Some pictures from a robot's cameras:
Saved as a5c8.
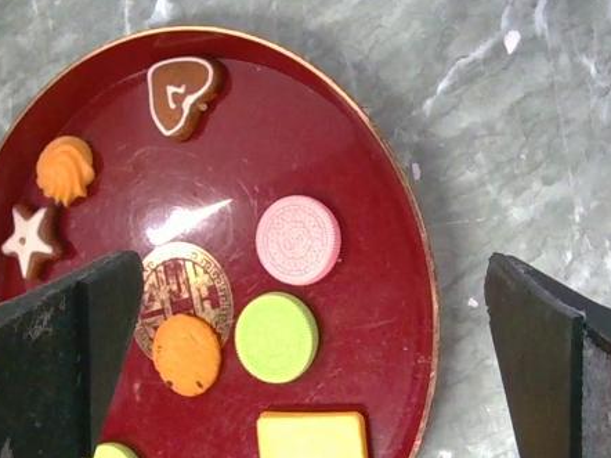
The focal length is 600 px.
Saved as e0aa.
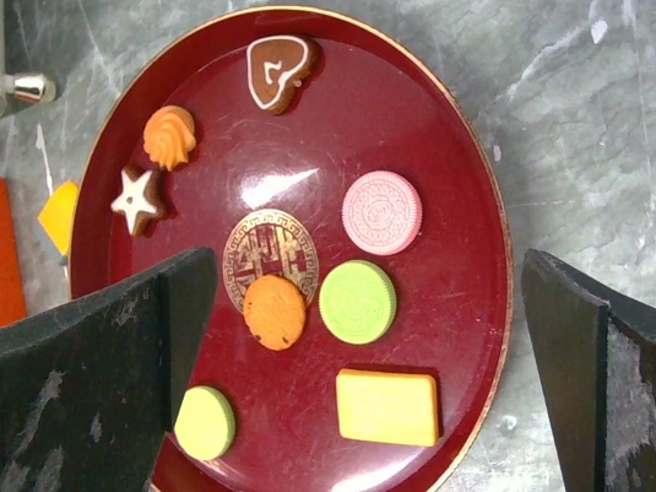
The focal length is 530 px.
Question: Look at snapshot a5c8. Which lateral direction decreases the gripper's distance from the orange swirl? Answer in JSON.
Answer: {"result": "left"}

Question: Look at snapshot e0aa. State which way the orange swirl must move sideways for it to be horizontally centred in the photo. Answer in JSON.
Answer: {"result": "right"}

